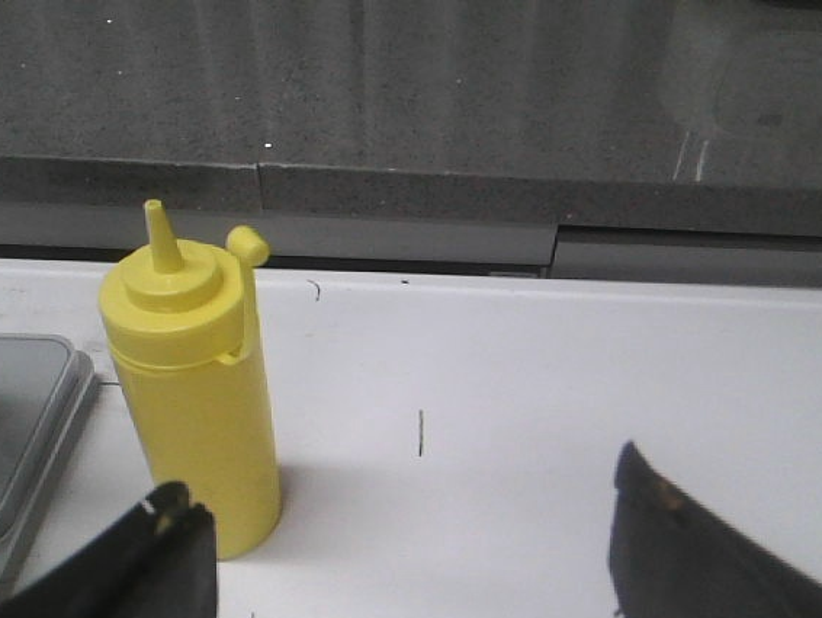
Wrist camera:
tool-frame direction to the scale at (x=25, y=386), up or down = down
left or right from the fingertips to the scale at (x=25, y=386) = left
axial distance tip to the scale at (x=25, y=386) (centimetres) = 28.3
